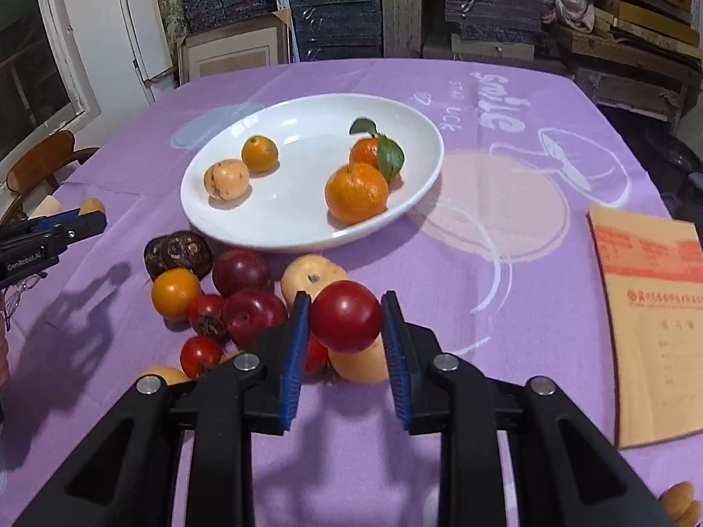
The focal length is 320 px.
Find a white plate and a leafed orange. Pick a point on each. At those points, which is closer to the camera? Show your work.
White plate: pixel (283, 214), depth ≈ 27.8 cm
Leafed orange: pixel (356, 187), depth ≈ 23.1 cm
Comparison: 23.1 < 27.8
Closer to the camera: leafed orange
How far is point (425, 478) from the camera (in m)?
0.125
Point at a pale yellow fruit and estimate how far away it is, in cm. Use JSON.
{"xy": [368, 365], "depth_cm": 14.9}
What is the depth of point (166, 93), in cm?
141.9
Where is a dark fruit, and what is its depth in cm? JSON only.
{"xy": [239, 268], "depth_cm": 20.1}
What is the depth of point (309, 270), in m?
0.201
